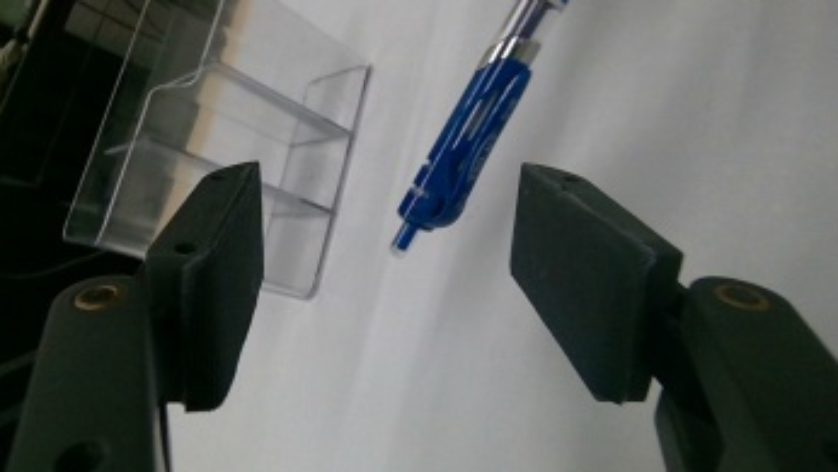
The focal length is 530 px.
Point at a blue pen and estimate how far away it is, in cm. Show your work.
Position in the image: (432, 204)
Opposite edges: (478, 69), (521, 92)
Size in pixels = √((521 − 478)² + (92 − 69)²) = 49 px
True size ≈ 1.2 cm
Distance = focal length × true size ÷ size in pixels = 530 × 1.2 ÷ 49 = 13.0 cm
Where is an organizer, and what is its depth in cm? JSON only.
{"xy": [240, 83], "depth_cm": 22.5}
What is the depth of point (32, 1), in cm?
129.4
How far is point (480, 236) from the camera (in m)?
0.192
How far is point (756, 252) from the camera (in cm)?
13.0
